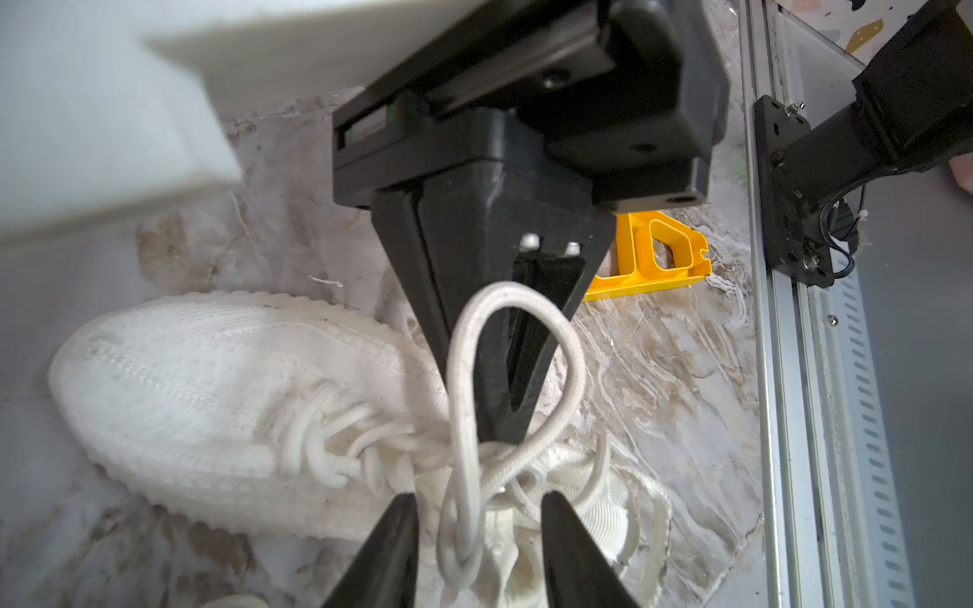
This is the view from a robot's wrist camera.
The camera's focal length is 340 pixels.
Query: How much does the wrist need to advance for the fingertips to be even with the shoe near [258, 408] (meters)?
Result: 0.037 meters
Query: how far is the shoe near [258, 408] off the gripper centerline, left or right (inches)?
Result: 3.3 inches left
